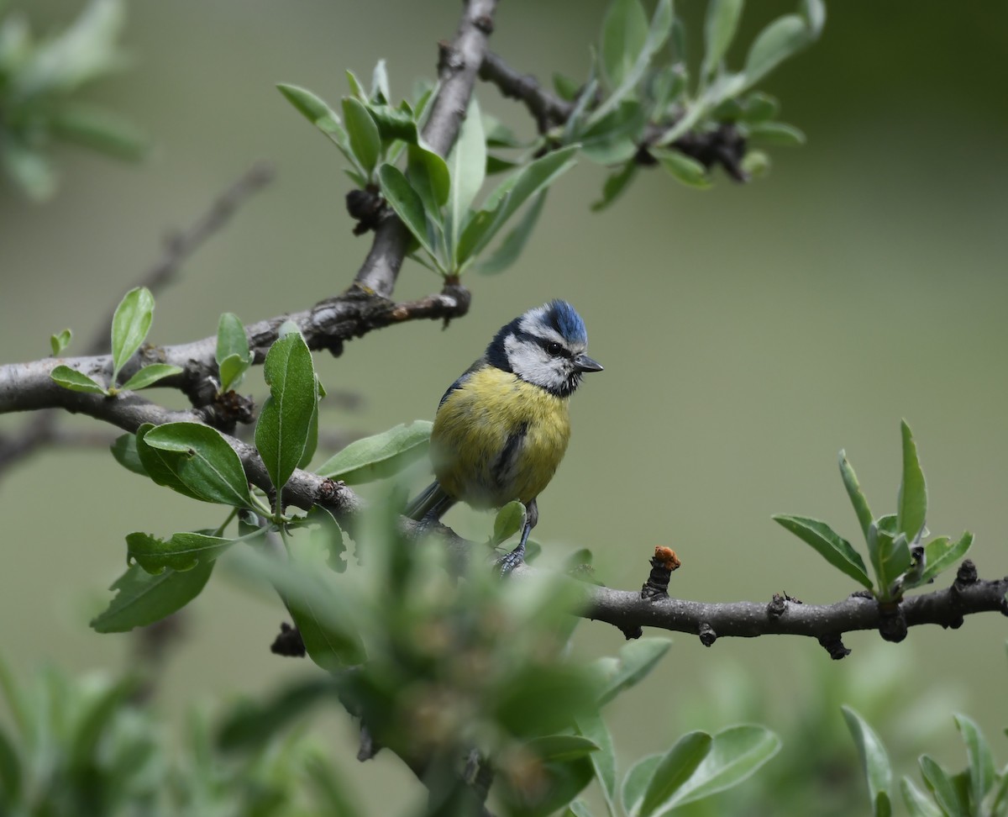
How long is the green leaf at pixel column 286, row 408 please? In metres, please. 0.054 m
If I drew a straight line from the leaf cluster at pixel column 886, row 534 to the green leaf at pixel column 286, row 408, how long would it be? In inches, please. 7.4 in
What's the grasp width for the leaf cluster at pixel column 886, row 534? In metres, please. 0.059 m
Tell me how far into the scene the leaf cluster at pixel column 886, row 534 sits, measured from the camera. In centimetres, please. 44.1 cm
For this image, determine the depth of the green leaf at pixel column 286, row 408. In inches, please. 18.4 in
